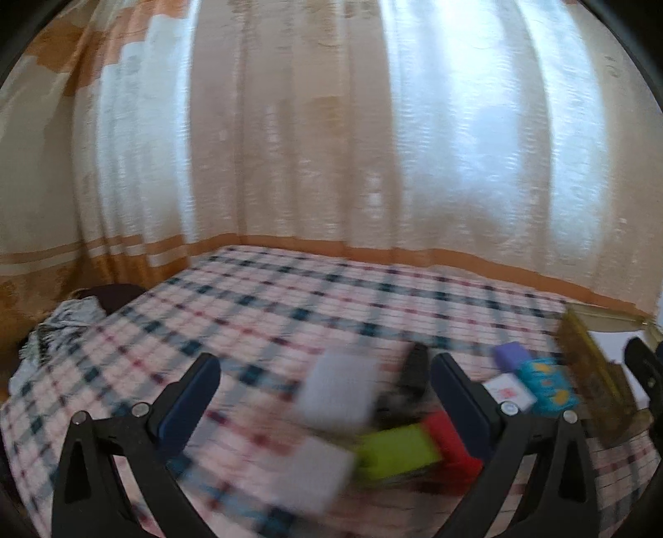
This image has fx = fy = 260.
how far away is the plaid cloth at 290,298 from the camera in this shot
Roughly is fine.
~34 cm

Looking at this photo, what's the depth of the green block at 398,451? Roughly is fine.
~12 cm

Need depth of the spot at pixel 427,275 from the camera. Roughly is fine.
~40 cm

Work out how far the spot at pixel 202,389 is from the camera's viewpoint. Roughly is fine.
~8 cm

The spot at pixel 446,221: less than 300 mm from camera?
No

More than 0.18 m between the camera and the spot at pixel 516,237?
Yes

